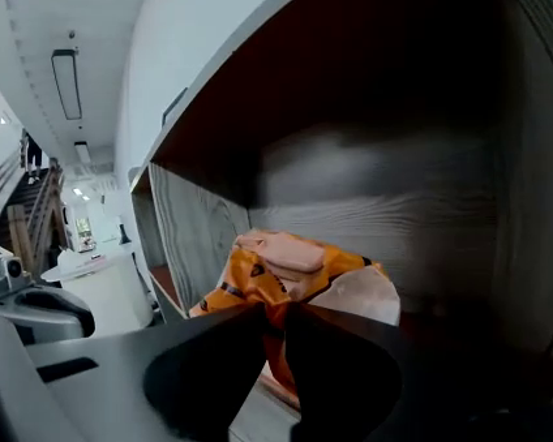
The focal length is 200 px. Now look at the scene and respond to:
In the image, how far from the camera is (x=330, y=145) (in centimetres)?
18.7

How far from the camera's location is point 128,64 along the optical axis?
1137 millimetres

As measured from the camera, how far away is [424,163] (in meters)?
0.131

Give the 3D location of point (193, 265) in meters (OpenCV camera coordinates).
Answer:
(-0.109, 0.059, 0.249)

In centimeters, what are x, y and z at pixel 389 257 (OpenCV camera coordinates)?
(10.4, 3.5, 16.7)

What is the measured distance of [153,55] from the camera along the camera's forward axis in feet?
1.924

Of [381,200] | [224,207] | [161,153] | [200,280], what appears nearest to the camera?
[381,200]

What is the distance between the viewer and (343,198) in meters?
0.190

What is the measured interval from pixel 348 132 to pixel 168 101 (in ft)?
1.865

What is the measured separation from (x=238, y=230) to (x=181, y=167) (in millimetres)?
121

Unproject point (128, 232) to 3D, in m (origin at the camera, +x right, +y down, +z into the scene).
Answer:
(-1.027, 0.090, 1.193)

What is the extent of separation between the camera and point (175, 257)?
0.763ft

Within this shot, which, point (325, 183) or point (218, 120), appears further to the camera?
point (325, 183)

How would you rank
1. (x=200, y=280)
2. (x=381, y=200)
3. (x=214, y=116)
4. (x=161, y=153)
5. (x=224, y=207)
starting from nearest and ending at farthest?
(x=214, y=116) → (x=381, y=200) → (x=161, y=153) → (x=200, y=280) → (x=224, y=207)

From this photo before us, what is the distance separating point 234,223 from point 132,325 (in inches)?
47.91

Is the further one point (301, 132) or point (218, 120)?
point (301, 132)

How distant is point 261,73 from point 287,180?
0.149 metres

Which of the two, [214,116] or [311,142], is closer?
[214,116]

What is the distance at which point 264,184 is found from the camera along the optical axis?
10.56 inches

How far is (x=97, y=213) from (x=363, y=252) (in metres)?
5.031

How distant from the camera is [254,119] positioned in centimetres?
15.9

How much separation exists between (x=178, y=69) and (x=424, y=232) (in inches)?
24.81

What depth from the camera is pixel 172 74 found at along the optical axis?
1.459 feet
